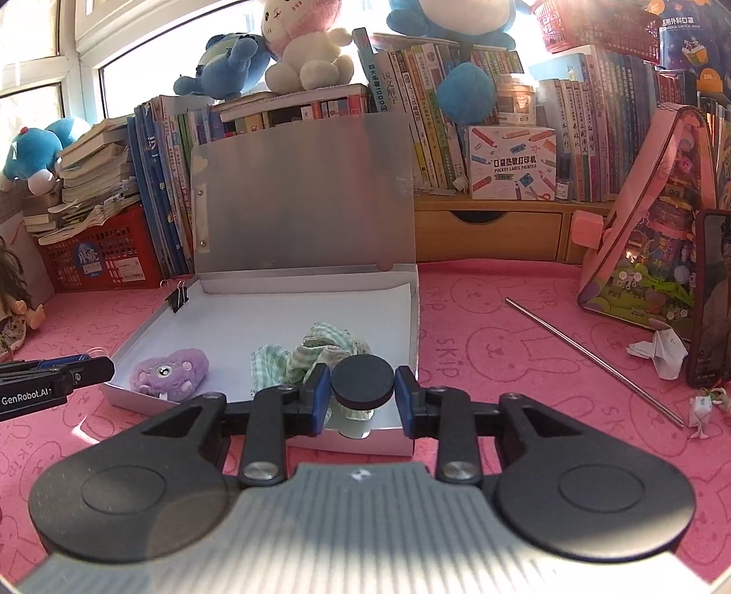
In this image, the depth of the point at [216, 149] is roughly 421 millimeters.
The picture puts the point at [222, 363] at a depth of 312 millimeters.
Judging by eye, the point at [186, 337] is 354 millimeters from the camera.
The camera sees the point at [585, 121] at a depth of 335 millimeters.
